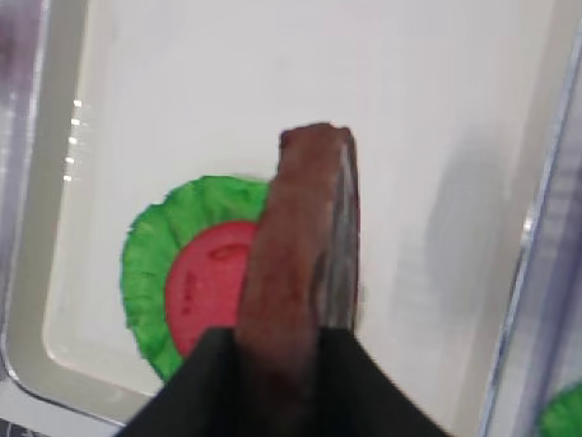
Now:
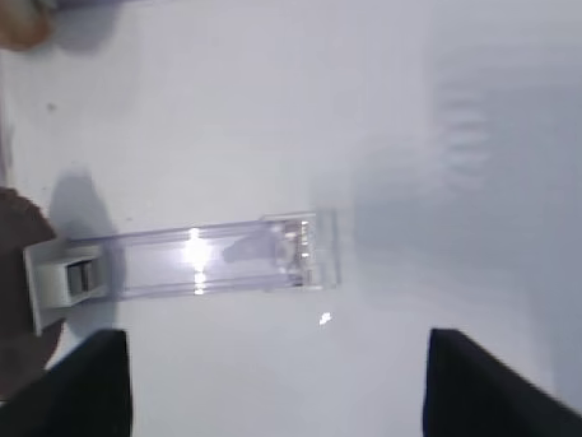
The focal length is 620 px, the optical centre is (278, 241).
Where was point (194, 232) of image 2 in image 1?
out of view
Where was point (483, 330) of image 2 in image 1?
out of view
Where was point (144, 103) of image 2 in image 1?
out of view
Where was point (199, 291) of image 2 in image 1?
out of view
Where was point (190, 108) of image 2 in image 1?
out of view
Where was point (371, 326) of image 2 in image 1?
out of view
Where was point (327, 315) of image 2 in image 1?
out of view
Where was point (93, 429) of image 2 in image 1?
on the gripper
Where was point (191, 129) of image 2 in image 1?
out of view
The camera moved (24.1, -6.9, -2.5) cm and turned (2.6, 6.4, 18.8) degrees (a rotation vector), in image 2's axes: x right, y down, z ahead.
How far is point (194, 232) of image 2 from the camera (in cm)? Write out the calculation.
In image 1: out of view, so can't triangulate
Depth ≈ 31.4 cm
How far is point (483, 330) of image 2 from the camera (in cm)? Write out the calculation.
In image 1: out of view, so can't triangulate
Depth ≈ 30.5 cm
